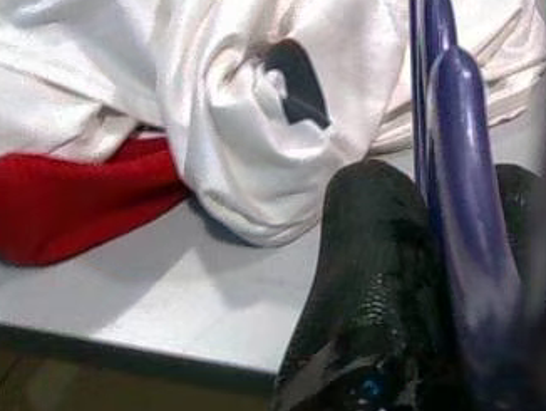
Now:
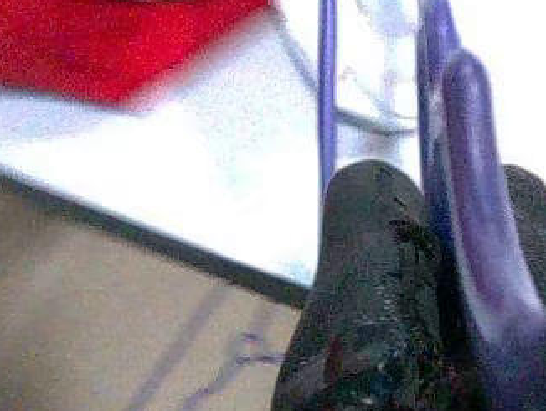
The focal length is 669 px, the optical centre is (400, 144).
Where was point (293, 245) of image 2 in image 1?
[201, 329]
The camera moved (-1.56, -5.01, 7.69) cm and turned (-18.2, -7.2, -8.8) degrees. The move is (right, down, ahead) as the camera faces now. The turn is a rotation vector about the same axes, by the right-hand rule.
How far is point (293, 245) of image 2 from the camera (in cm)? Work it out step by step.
In image 1: (201, 329)
Lens distortion: small
Without the rotation = (201, 329) rotated by (18.2, 7.2, 8.8) degrees = (286, 86)
Parallax in y = 86 - 245 = -159 px
Pixels from centre = 86 - 144 = -58 px
Depth = (focal length * move down - pixels from centre * move ahead) / parallax = (669 * (-5.01) - (-58) * 7.69) / (-159) = (-3351.69 - (-446.02)) / (-159) = -2905.67 / (-159) = 18.3 cm
